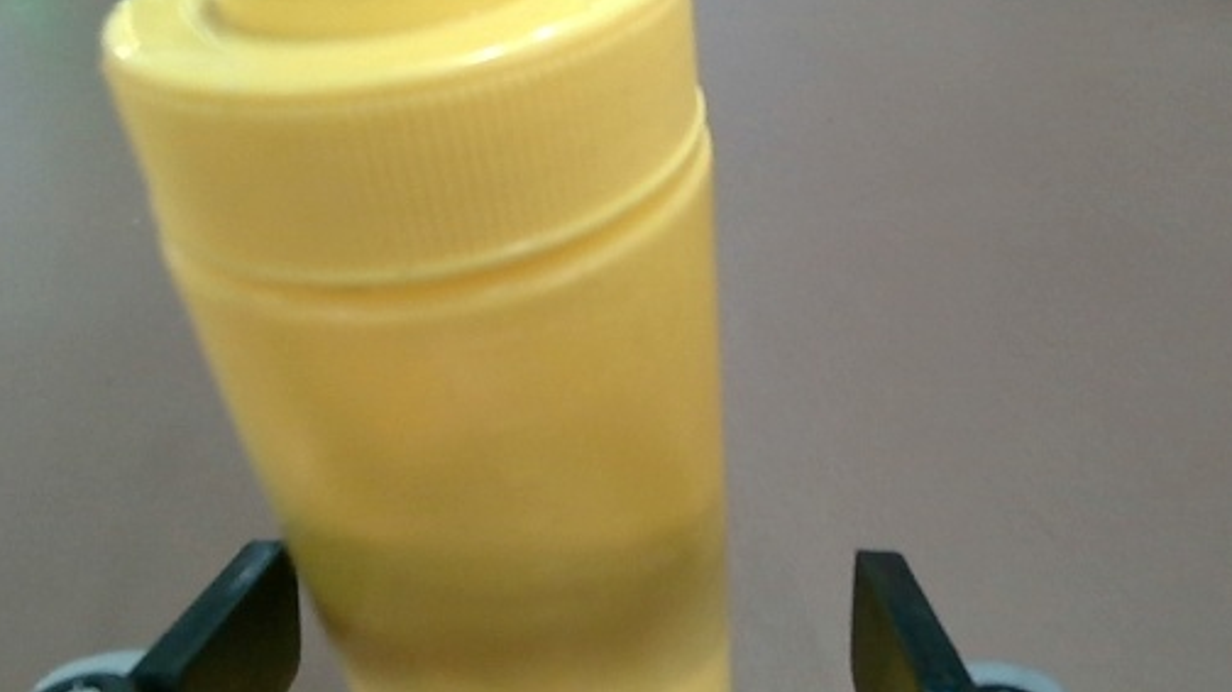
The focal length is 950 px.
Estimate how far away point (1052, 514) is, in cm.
23.0
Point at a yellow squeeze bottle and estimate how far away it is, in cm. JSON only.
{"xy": [414, 113], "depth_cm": 8.0}
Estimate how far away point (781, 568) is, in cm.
22.4
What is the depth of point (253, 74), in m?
0.081
